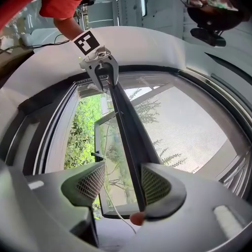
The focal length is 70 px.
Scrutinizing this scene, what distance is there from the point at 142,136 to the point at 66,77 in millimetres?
533

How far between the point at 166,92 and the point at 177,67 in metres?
0.227

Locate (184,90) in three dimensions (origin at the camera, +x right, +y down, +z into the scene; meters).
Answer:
(0.429, -0.259, 0.450)

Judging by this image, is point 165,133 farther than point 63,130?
Yes

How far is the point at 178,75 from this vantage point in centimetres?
44.8

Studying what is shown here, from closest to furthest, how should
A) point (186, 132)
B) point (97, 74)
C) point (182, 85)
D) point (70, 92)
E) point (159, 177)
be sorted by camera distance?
point (159, 177) → point (97, 74) → point (70, 92) → point (186, 132) → point (182, 85)

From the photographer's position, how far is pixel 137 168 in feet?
0.309

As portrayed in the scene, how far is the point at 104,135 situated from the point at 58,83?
19.08 inches

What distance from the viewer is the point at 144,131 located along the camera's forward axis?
0.117m

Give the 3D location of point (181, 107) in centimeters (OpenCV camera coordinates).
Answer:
(35.3, -11.8, 41.7)

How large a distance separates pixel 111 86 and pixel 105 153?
16.21 inches

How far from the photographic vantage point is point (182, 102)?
0.427 m

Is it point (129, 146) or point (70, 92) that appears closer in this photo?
point (129, 146)

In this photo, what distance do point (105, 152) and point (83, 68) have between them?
1.541ft

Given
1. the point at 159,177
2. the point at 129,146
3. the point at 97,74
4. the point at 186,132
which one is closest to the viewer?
the point at 159,177

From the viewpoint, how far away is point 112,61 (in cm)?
19.6

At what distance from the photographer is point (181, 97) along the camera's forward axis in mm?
449

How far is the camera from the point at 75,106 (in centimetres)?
38.4

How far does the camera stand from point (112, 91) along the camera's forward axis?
0.756 feet

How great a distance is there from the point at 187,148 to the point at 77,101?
0.670m

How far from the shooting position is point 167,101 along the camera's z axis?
0.481 meters

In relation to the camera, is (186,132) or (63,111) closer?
(63,111)

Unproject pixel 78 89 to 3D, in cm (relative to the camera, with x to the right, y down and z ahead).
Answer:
(-28.8, -22.6, 38.6)
